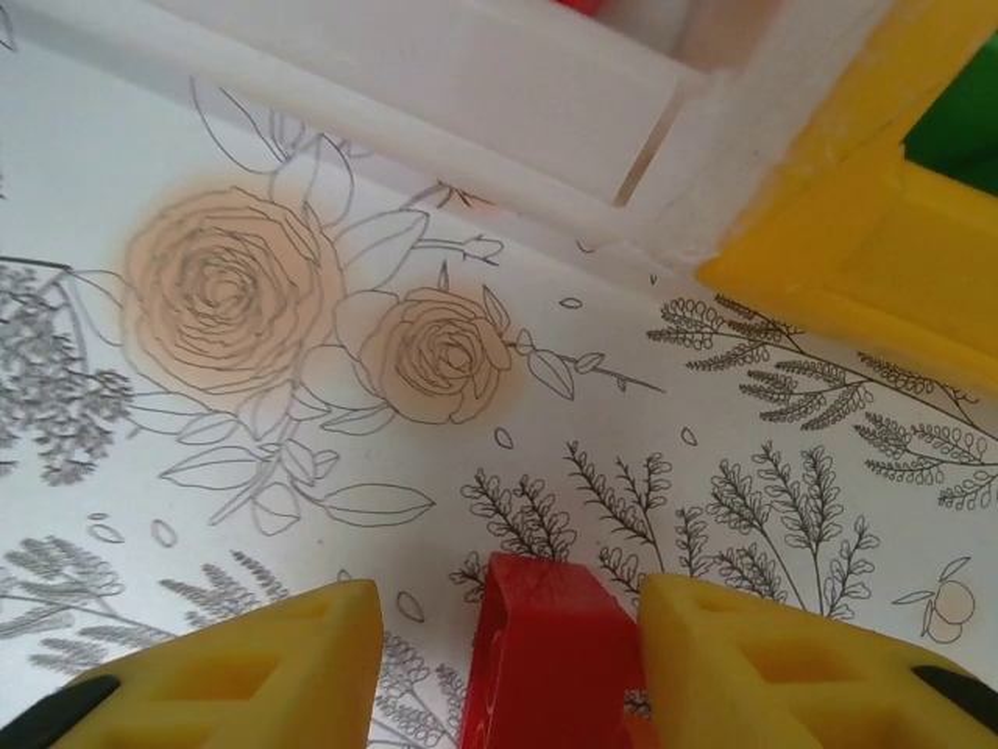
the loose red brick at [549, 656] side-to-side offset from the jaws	0.2 inches right
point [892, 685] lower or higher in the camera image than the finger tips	lower
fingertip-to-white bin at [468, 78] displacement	0.2 inches left, then 2.9 inches up, then 0.9 inches forward
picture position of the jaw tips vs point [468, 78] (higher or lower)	lower
